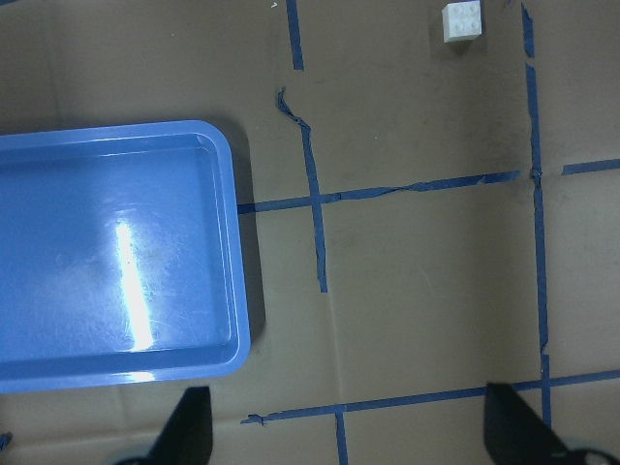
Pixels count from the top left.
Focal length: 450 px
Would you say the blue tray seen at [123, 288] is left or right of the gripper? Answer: left
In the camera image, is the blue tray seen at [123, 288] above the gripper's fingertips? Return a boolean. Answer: true
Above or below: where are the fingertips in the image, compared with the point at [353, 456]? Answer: above
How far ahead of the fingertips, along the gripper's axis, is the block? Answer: 306 mm
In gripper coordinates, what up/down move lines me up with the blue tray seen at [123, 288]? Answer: 39 mm down
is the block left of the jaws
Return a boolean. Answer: false
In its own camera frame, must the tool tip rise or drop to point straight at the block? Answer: up
